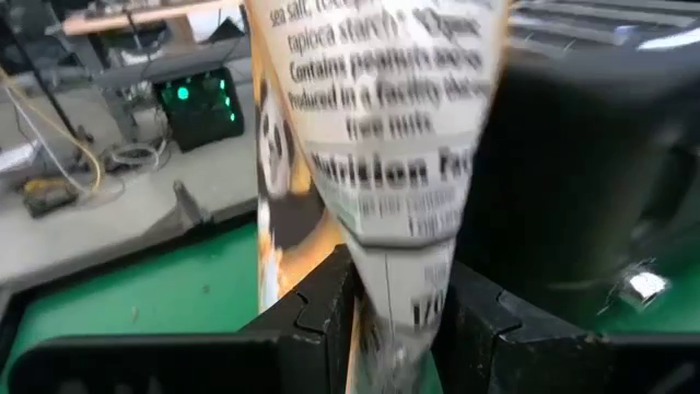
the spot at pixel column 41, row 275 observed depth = 31.4 cm.
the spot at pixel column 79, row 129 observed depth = 237.8 cm.
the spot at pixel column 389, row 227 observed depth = 7.3 cm.
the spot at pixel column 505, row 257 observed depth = 19.8 cm.
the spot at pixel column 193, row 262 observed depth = 32.7 cm.
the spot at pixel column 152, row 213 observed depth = 175.3 cm.
